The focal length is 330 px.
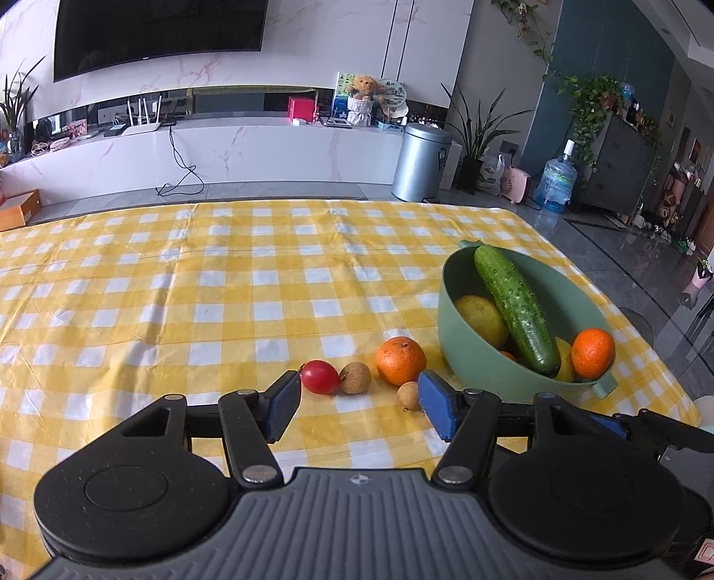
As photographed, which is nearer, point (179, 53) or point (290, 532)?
point (290, 532)

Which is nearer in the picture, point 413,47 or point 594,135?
point 413,47

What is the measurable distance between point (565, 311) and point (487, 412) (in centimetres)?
32.8

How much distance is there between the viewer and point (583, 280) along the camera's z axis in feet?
1.697

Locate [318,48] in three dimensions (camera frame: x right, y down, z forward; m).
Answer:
(-0.215, -1.348, 1.422)

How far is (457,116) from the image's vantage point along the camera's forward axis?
73.67 inches

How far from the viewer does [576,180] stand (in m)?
2.187

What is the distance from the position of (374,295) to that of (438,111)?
6.420ft

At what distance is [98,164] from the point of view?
1209 millimetres

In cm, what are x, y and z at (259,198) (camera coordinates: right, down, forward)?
(-46.0, -46.3, 145.7)

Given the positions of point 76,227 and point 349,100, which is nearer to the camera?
point 76,227

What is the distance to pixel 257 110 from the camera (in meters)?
1.600

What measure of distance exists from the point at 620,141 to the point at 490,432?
10.501 feet

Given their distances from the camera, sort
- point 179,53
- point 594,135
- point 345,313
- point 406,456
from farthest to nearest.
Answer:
point 594,135
point 179,53
point 345,313
point 406,456

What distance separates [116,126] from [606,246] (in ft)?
10.713

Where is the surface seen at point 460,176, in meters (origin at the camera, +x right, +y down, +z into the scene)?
(0.659, -0.781, 1.969)

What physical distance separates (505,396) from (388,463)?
108 millimetres

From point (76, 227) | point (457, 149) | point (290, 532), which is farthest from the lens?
point (457, 149)

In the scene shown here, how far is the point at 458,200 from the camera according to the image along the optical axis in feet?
6.094

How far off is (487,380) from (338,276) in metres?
0.219

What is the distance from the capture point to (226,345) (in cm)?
29.1

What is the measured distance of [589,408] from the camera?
29.0 cm

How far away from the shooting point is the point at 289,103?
5.300 feet
